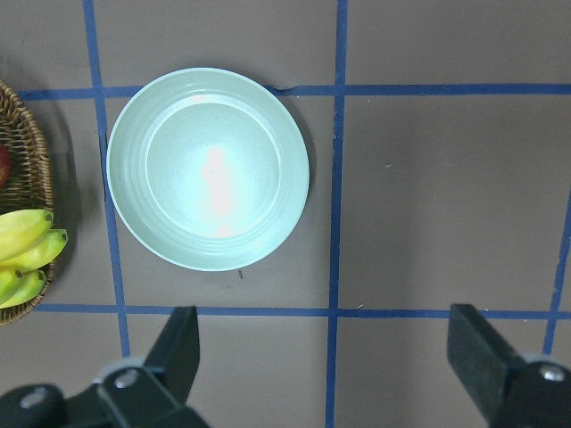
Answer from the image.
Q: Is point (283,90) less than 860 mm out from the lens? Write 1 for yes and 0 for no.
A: 1
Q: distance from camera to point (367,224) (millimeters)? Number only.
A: 434
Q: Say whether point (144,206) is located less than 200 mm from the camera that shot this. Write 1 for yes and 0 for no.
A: 0
